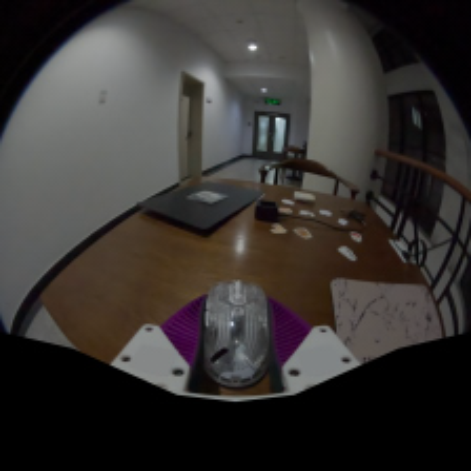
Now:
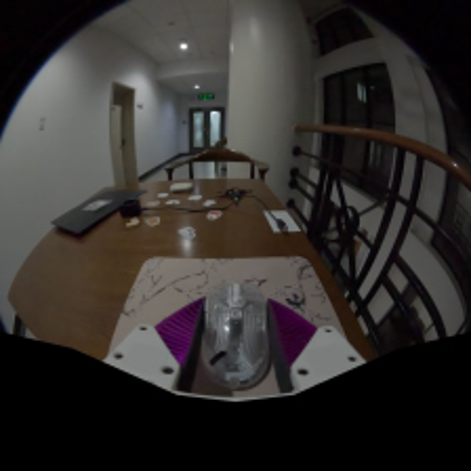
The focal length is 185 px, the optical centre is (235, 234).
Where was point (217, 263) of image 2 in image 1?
[387, 288]
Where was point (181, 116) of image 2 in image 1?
[247, 118]
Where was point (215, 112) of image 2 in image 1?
[280, 118]
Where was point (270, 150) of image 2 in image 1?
[351, 169]
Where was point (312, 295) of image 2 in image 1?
[432, 314]
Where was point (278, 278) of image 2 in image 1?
[418, 302]
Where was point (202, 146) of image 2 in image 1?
[266, 150]
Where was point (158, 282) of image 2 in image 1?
[356, 306]
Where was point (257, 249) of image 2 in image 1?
[402, 277]
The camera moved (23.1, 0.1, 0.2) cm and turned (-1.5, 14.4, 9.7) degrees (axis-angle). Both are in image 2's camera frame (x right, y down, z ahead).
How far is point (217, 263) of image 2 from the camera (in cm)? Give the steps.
In image 1: (387, 288)
Lens distortion: too large to triangulate
Estimated depth ≈ 27.5 cm
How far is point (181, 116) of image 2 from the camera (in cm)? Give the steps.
In image 1: (247, 118)
Lens distortion: too large to triangulate
Estimated depth ≈ 551.3 cm
